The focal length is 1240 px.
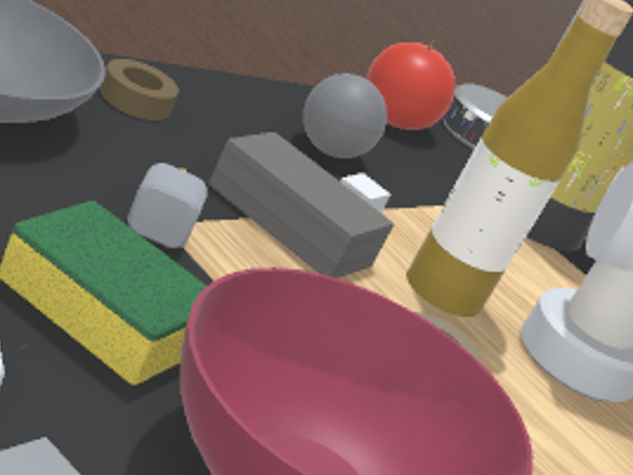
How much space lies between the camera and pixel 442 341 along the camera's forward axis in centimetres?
67.7

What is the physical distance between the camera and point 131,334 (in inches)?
25.06

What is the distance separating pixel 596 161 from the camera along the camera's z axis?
1004 mm

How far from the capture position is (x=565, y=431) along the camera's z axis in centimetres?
79.7

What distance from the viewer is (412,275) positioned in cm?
87.8

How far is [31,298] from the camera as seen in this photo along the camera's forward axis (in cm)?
66.6

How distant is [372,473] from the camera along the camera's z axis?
2.165 ft

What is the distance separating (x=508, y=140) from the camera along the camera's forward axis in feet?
2.670

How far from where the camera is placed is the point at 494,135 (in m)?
0.823
